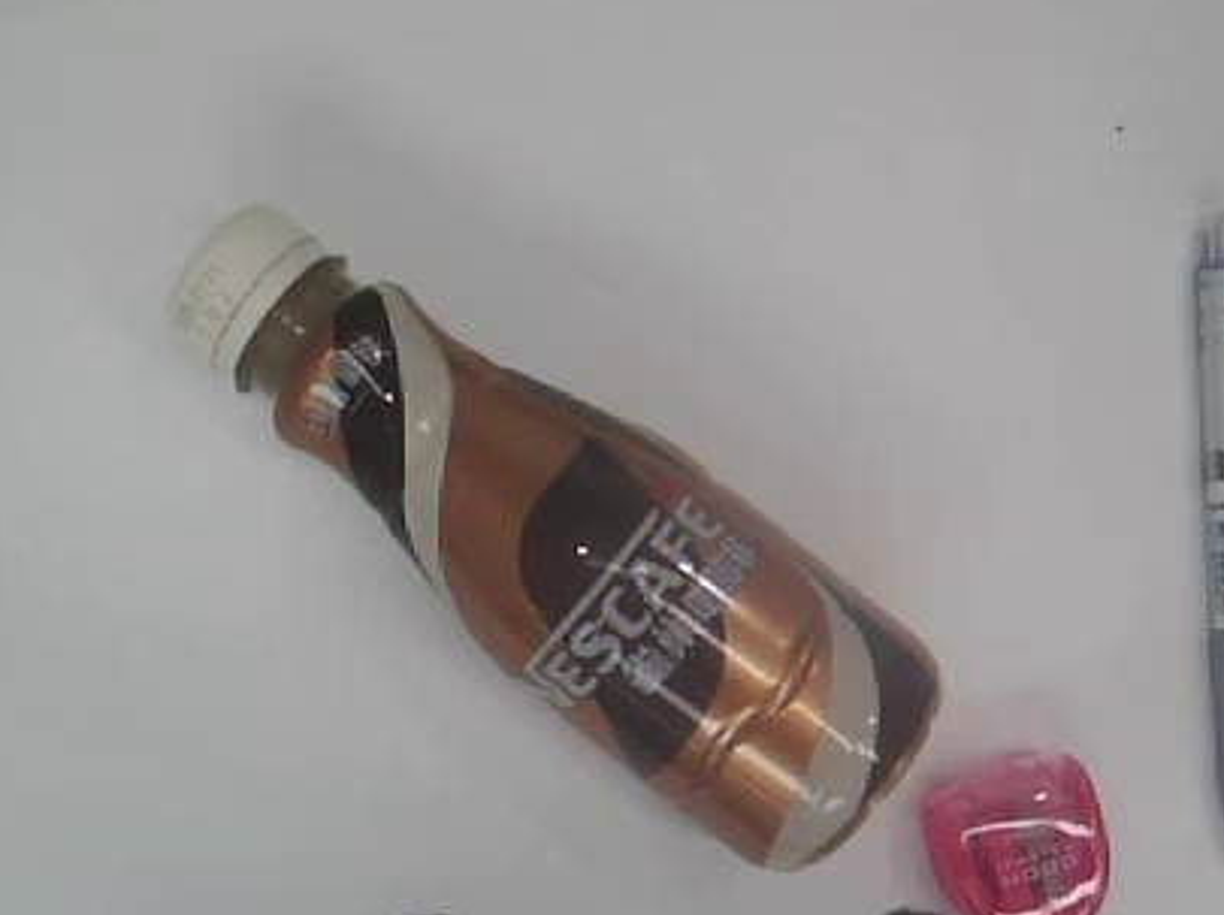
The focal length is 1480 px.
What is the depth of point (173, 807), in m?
0.322
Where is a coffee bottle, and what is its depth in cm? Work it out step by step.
Position in the image: (654, 608)
Edge pixels: (199, 257), (884, 789)
Span in the image = sqrt((884 - 199)**2 + (789 - 257)**2) = 867 px
Actual span ~ 16.3 cm
Depth = focal length * actual span / span in the image = 1480 * 16.3 / 867 = 27.8 cm
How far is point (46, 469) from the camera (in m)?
0.316
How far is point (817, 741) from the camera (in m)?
0.278
